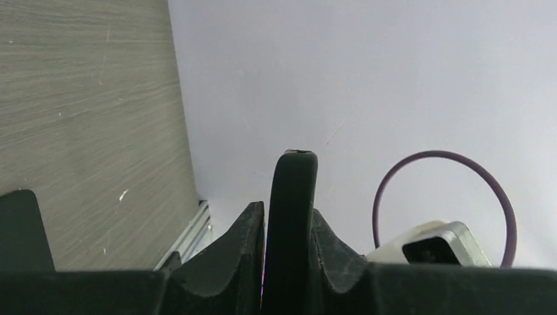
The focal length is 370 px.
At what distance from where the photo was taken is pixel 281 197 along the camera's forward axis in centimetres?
10.8

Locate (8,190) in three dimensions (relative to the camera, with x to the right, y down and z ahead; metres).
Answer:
(-0.267, 0.033, 0.361)

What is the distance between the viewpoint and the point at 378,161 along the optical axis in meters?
0.826

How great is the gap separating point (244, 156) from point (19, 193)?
0.522 meters

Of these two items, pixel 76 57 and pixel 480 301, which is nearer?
pixel 480 301

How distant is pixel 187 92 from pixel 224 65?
10.4 cm

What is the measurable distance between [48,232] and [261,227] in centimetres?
39.3

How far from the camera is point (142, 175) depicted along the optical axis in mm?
617

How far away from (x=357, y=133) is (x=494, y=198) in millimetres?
352

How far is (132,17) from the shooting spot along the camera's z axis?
611mm

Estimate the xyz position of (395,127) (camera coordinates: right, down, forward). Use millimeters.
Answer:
(259, -67, 799)

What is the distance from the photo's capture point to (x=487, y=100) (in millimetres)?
763

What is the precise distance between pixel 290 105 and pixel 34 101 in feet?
1.662

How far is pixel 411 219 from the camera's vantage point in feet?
2.820

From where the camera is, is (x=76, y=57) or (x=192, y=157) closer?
(x=76, y=57)

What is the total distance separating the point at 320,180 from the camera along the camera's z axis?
2.801ft

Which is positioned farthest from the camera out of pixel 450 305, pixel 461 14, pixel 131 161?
pixel 461 14

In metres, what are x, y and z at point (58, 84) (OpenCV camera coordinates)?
(-0.261, -0.086, 0.436)

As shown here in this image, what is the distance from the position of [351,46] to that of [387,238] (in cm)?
46.1

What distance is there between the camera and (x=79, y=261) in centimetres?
45.5

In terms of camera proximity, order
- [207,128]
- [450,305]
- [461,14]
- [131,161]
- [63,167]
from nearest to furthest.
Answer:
[450,305] → [63,167] → [131,161] → [461,14] → [207,128]

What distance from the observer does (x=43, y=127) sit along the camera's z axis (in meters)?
0.410

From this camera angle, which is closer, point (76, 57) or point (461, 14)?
point (76, 57)
